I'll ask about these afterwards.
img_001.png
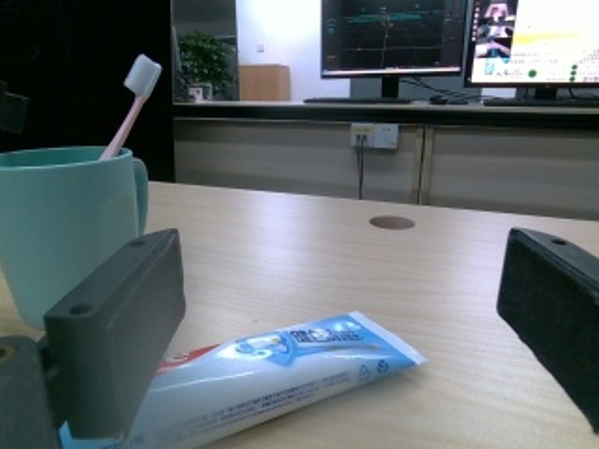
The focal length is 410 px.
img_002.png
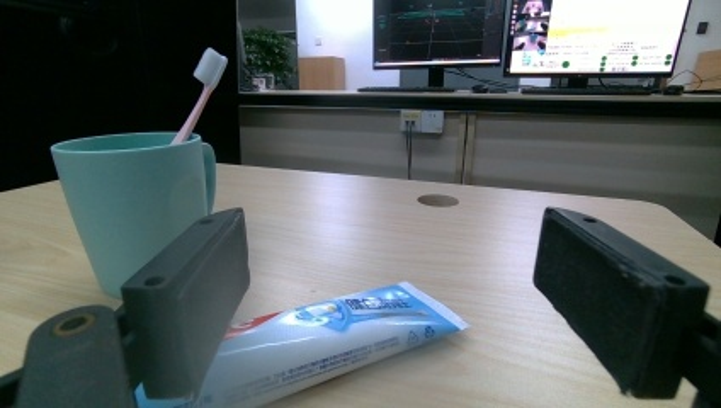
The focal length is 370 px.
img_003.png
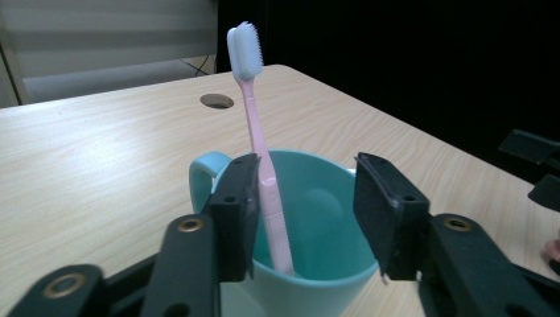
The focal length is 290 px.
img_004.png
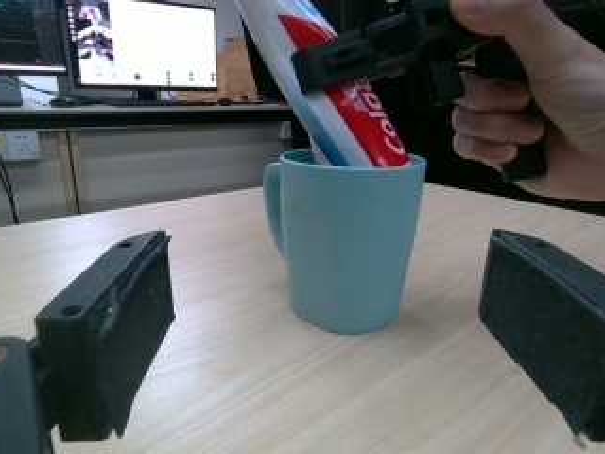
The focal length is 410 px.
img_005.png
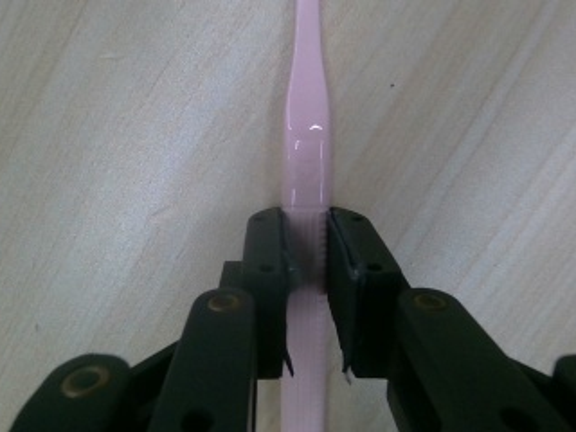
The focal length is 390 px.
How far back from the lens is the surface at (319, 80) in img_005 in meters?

about 0.105 metres

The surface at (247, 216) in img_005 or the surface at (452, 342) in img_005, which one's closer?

the surface at (452, 342) in img_005

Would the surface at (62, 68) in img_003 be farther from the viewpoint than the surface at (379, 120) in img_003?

yes

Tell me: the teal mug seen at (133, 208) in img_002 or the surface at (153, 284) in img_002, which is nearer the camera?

the surface at (153, 284) in img_002

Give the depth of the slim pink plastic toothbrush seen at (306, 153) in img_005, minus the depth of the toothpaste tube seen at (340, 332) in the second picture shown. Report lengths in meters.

-0.067 metres

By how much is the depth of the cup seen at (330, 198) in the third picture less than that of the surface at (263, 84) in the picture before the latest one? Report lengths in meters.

1.537 metres

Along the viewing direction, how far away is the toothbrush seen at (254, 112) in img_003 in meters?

about 0.142 metres

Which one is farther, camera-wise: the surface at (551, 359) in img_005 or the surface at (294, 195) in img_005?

the surface at (551, 359) in img_005

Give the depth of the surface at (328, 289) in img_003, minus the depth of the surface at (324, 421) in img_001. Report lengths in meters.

-0.071 metres

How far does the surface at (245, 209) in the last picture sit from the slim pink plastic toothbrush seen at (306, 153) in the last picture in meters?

about 0.023 metres

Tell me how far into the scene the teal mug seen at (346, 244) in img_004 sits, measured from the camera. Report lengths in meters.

about 0.226 metres

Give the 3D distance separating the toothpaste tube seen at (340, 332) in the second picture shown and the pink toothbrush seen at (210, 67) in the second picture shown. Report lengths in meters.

about 0.219 metres

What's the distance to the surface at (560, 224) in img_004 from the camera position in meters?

about 0.479 metres

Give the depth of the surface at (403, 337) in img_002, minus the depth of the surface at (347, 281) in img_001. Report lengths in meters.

-0.122 metres

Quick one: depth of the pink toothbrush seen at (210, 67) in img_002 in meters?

about 0.277 metres

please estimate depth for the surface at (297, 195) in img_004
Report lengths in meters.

about 0.226 metres

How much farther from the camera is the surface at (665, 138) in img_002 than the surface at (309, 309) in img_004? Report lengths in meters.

0.955 metres

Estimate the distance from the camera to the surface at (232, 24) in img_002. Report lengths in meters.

about 1.578 metres

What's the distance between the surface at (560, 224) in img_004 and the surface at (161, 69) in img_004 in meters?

about 1.631 metres

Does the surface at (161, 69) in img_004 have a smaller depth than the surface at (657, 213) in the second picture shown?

no

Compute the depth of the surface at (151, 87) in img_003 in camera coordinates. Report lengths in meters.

about 0.410 metres

